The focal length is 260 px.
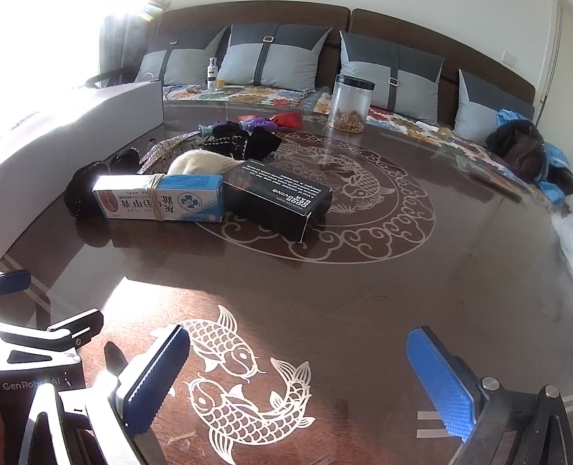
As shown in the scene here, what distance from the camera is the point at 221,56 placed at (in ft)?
4.159

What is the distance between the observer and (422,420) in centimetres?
11.9

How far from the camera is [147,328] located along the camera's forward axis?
0.156 metres

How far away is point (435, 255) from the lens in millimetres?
244

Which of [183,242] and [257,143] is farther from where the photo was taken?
[257,143]

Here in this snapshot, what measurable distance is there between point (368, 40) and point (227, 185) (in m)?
1.366

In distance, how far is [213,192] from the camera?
0.714 feet

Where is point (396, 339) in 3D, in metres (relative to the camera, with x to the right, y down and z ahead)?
(0.081, 0.078, 0.168)

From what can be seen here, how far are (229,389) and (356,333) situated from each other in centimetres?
9.6

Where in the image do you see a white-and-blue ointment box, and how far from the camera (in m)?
[157, 201], 0.224 m

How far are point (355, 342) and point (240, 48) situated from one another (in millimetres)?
1505

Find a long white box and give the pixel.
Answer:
[81, 131]

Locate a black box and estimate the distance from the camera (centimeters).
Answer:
(277, 201), 22.5 centimeters

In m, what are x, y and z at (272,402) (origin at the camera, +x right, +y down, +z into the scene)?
(-0.009, 0.100, 0.130)

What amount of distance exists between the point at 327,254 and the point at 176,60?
160.6 cm

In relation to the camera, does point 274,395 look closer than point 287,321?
Yes

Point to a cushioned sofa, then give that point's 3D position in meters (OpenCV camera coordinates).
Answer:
[275, 62], at (-0.064, -0.882, 1.132)

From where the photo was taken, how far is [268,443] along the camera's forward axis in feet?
0.359

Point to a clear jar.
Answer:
(351,104)

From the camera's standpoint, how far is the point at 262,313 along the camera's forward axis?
17.8 cm

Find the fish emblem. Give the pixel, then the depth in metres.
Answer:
(246,384), 0.137 metres

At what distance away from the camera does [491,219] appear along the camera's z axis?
12.88 inches
